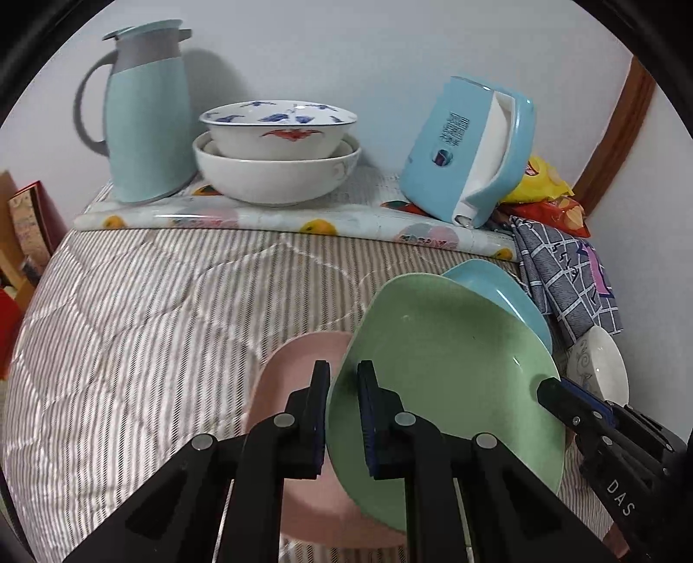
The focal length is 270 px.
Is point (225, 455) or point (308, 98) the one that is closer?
point (225, 455)

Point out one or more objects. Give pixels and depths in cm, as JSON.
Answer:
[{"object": "tilted green plate", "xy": [441, 381], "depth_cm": 14.8}, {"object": "pink plate", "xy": [299, 368], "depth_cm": 18.1}]

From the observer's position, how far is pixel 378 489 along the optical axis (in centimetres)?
10.0

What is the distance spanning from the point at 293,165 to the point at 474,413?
23.6 centimetres

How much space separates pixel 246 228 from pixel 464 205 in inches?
10.20

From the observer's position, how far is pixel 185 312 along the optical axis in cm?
20.0

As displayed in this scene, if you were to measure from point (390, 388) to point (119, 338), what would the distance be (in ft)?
0.73

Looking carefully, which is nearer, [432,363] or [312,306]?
[432,363]

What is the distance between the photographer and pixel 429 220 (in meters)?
0.29

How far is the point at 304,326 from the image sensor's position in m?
0.22

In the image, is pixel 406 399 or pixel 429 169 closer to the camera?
pixel 406 399

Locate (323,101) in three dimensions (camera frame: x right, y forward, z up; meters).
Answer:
(-0.027, 0.313, 0.295)

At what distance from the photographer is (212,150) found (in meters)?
0.23

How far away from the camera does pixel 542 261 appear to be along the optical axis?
26.6cm

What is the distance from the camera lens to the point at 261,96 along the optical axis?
291 mm

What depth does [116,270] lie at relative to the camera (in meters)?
0.20

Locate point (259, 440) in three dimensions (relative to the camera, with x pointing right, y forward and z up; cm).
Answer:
(-2.5, 6.8, -4.1)

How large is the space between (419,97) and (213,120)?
0.988 ft
